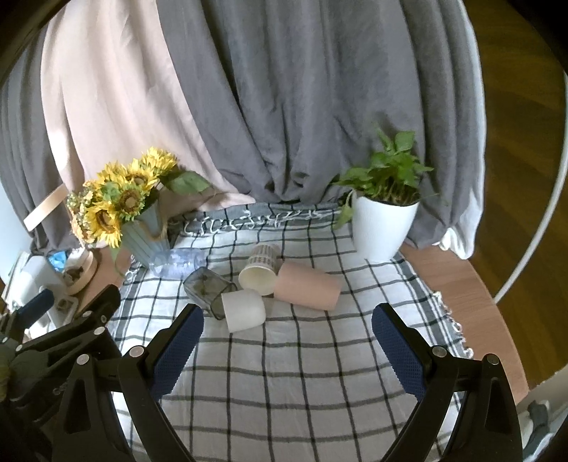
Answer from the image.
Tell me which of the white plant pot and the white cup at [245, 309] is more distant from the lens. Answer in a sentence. Checking the white plant pot against the white cup at [245, 309], the farther from the camera turns out to be the white plant pot.
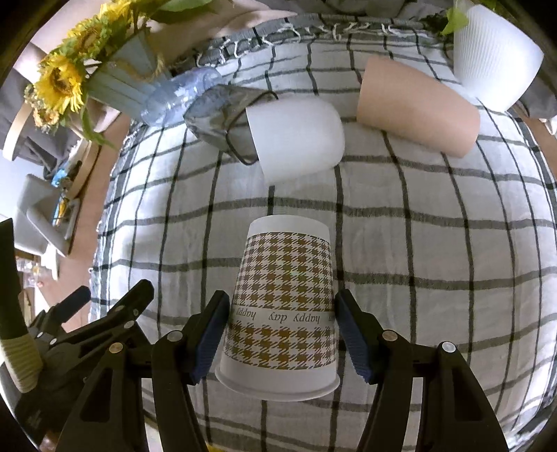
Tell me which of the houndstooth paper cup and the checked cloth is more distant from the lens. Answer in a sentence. Checking the houndstooth paper cup against the checked cloth, the farther from the camera turns out to be the checked cloth.
